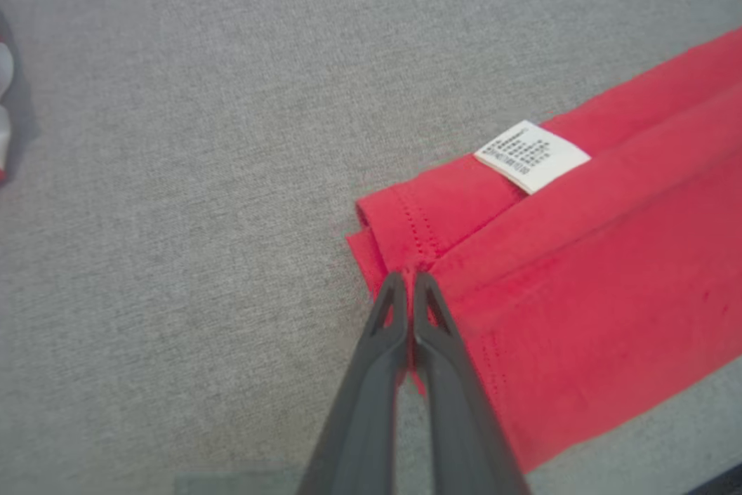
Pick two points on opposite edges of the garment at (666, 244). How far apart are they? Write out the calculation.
True span ~ 13.2 cm
Endpoints: (598, 96), (721, 365)
Span in pixels = sqrt((721 - 598)**2 + (365 - 96)**2) = 296 px
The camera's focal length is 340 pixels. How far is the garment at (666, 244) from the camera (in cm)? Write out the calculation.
Distance from the camera = focal length * true span / span in pixels = 340 * 13.2 / 296 = 15.2 cm
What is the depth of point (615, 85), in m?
0.162
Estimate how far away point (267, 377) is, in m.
0.124
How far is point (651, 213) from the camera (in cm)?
14.6
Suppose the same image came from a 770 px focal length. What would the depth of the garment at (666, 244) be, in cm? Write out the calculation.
Distance from the camera = focal length * true span / span in pixels = 770 * 13.2 / 296 = 34.3 cm
